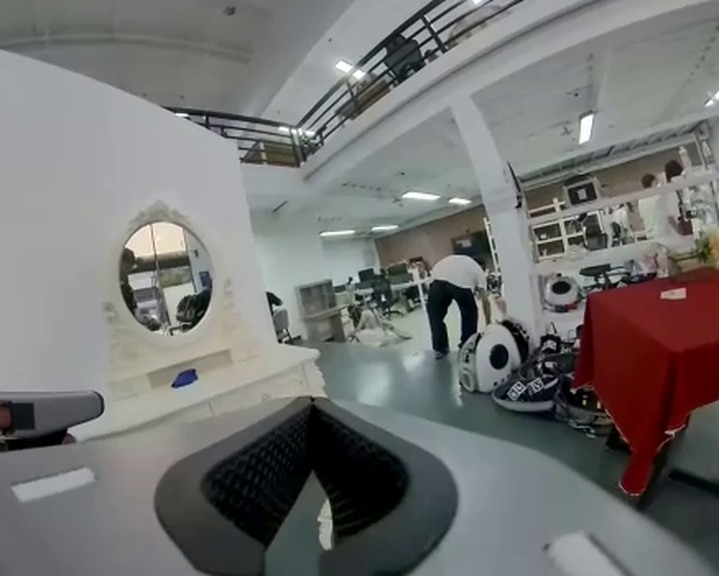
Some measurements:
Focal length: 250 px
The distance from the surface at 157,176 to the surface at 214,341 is 0.88 meters.
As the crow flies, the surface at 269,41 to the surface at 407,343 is 5.28 meters.
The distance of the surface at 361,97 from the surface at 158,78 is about 3.94 meters.
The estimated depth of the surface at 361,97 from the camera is 2.76 meters.
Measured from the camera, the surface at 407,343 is 3.47 meters away.
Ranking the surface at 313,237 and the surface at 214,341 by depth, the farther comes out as the surface at 313,237.
